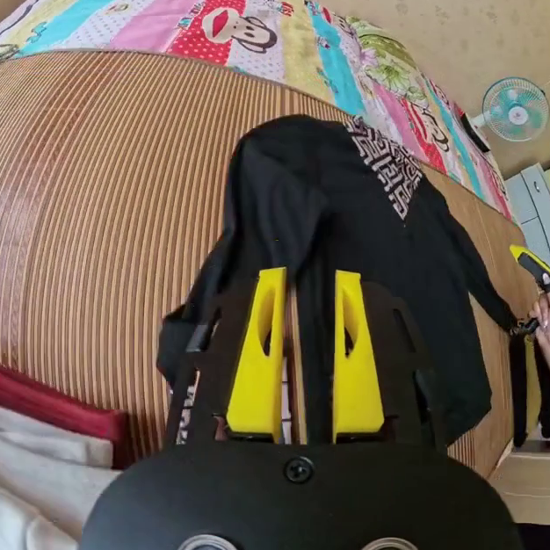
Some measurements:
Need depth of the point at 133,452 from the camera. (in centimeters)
16.1 centimeters
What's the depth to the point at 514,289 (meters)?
0.580 meters
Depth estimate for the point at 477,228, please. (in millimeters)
541 millimeters
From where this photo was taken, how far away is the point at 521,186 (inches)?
49.3 inches
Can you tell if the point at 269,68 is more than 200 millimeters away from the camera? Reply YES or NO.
YES
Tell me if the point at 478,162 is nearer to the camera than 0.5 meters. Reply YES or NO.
NO
